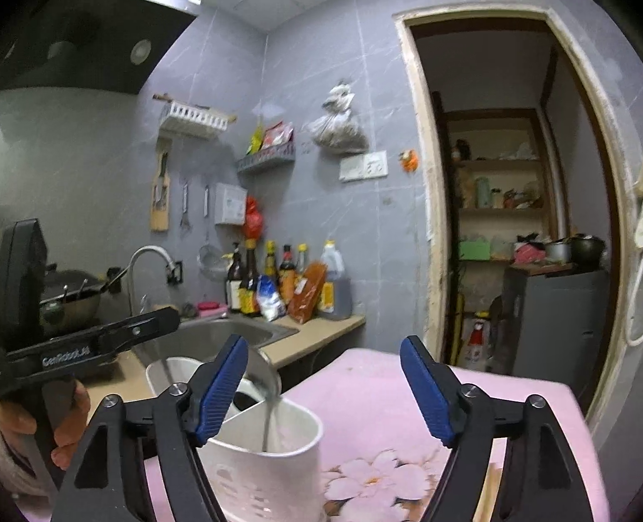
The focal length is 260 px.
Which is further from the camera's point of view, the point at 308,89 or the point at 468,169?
the point at 468,169

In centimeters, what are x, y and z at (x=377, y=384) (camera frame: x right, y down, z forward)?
(9.3, 20.5, 38.3)

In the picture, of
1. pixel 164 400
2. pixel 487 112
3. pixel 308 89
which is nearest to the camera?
pixel 164 400

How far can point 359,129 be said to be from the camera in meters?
0.762

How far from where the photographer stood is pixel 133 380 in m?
0.346

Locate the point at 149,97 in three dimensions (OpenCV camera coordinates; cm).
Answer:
(-63.8, -62.0, 64.8)

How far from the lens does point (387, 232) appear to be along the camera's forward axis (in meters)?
0.789

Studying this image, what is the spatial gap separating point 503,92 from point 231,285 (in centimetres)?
233.6

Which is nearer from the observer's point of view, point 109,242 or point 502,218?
point 109,242

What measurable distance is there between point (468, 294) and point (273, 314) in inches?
63.16

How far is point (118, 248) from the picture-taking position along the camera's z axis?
0.635m

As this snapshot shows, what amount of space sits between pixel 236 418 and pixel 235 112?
120.9cm

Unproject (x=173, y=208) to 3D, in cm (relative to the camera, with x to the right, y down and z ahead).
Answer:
(-53.2, -19.4, 80.1)

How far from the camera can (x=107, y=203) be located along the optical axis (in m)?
0.590

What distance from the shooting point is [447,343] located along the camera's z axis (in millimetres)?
1413

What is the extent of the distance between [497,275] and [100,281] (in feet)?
7.340

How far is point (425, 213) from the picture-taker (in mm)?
724

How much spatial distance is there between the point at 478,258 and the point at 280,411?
183.4 centimetres

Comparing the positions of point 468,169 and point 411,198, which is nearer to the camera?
point 411,198

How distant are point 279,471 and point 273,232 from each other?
1003 mm

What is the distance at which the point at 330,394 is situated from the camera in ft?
1.204

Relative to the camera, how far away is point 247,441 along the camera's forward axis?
0.150 metres

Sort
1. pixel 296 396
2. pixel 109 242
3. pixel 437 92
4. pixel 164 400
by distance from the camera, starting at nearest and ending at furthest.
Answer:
pixel 164 400, pixel 296 396, pixel 109 242, pixel 437 92
